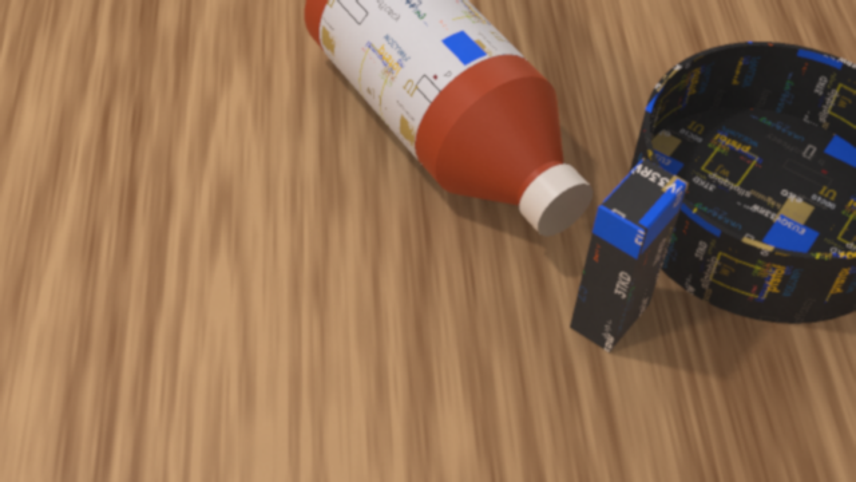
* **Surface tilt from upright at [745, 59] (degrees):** 0
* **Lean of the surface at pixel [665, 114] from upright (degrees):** 0
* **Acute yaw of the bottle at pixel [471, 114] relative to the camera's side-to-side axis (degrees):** 56
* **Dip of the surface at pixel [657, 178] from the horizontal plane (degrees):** 0
